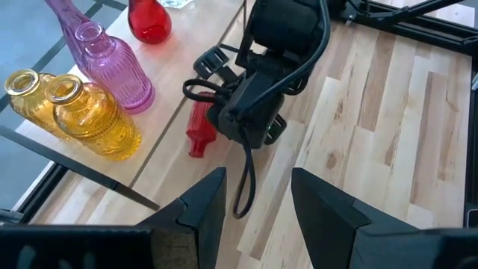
Viewed in portrait after a clockwise quarter-turn, does the yellow vase at 90,116 lie toward the top or bottom?
Answer:
Top
When rendering a z-buffer whose values increase with distance from the camera, which has the larger value, the red vase at 148,16 or the yellow vase at 90,116?
Answer:
The red vase
On a centred gripper, which side is a bumper pad against the red vase at 148,16 least needed, left or right?
Answer:
Right
If a spotlight crossed the photo starting at the left edge, would it light the red vase at 148,16 after or before lighting the centre?
Answer:
Before
